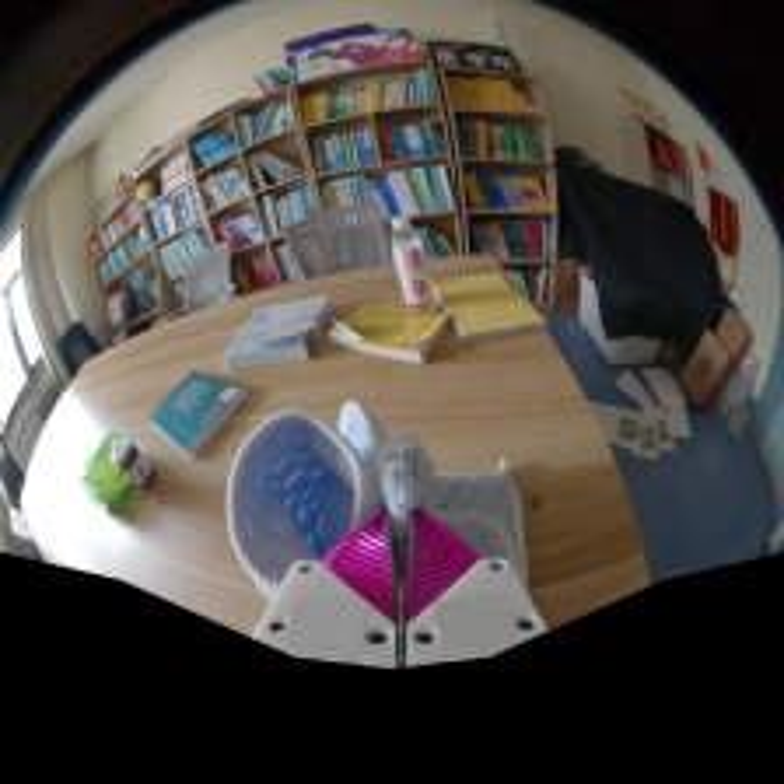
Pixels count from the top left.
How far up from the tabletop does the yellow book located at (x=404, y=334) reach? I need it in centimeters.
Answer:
Roughly 4.0 centimeters.
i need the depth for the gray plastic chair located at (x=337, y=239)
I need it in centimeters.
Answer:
Roughly 129.9 centimeters.
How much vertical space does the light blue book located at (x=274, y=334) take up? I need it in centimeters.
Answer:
Roughly 4.5 centimeters.
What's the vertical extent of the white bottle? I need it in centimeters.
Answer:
Roughly 21.1 centimeters.
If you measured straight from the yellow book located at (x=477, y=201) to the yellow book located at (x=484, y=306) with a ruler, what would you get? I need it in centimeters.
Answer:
Roughly 136.6 centimeters.
